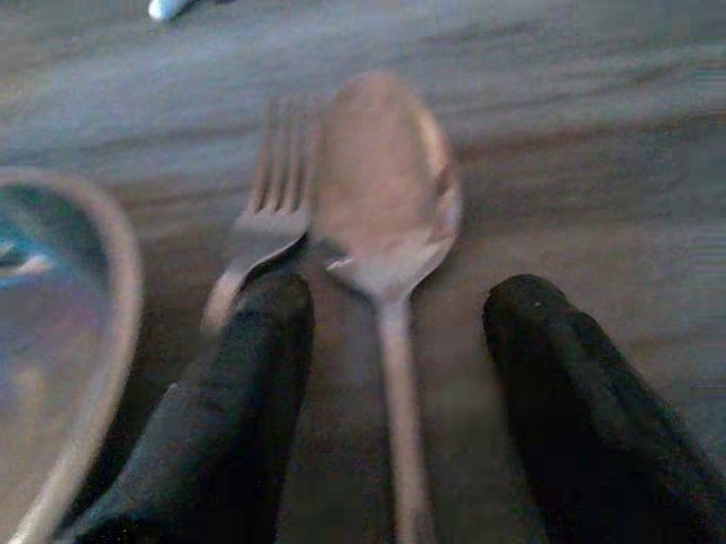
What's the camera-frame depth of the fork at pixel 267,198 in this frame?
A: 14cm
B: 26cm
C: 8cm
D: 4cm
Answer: A
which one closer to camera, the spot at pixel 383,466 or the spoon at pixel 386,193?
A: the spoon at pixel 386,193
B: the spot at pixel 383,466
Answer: B
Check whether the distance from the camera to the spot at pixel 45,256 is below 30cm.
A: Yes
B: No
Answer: A
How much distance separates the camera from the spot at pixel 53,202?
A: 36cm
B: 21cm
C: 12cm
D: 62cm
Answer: C
